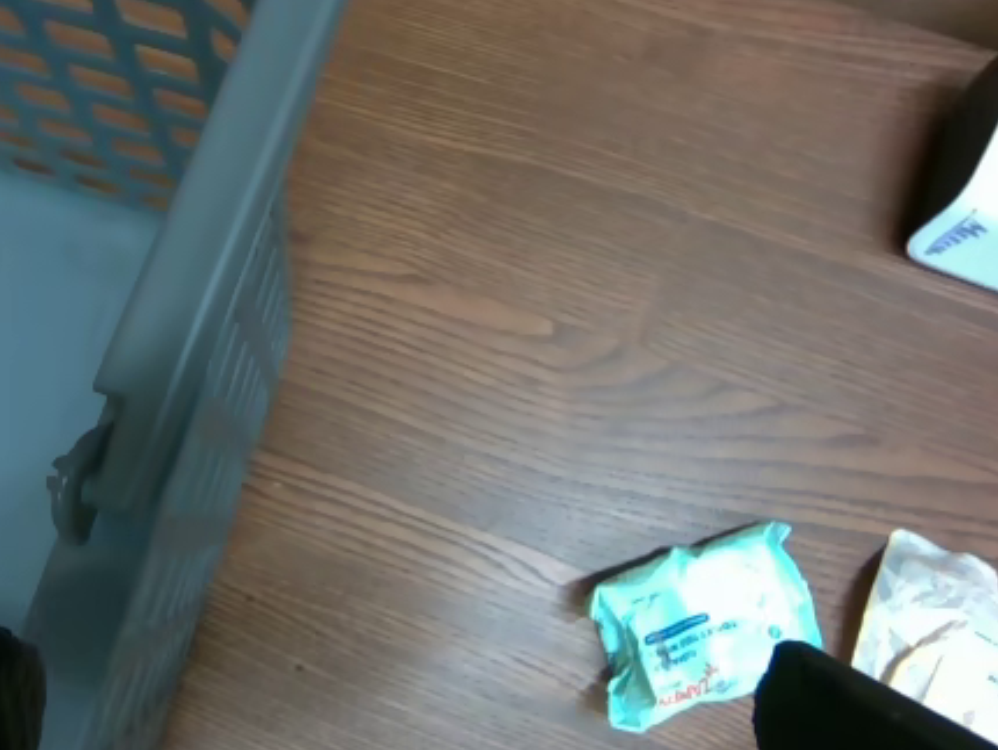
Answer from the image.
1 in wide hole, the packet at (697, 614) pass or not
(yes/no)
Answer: no
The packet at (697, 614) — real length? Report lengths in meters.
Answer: Roughly 0.105 m.
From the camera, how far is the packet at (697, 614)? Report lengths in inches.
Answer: It's about 14.4 in away.
